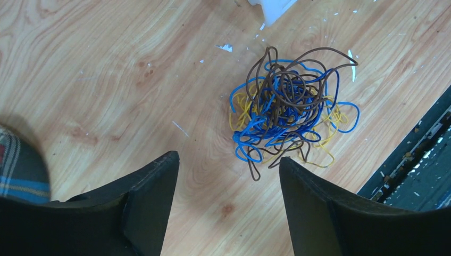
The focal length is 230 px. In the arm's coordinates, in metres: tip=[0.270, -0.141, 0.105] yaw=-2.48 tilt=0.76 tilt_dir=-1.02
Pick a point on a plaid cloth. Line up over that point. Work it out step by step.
Plaid cloth: at (24, 175)
Where the gripper would land: (220, 136)
Error right in the picture ≈ -0.181 m
Error up in the picture ≈ -0.033 m
Picture right, in the arm's axes = (cos(yaw), sin(yaw)) = (cos(-2.48), sin(-2.48)) = (-0.789, -0.614)
Picture up, in the arm's axes = (-sin(yaw), cos(yaw)) = (0.614, -0.789)
Move = error right × picture right + error up × picture up = -0.181 × (-0.789, -0.614) + (-0.033) × (0.614, -0.789) = (0.123, 0.137) m
Goal = tip + move = (0.270, -0.141) + (0.123, 0.137) = (0.393, -0.004) m
Length of the move = √(0.123² + 0.137²) = 0.184 m
Lined up before moving (within 0.02 m)? 0.184 ≥ 0.02, so no
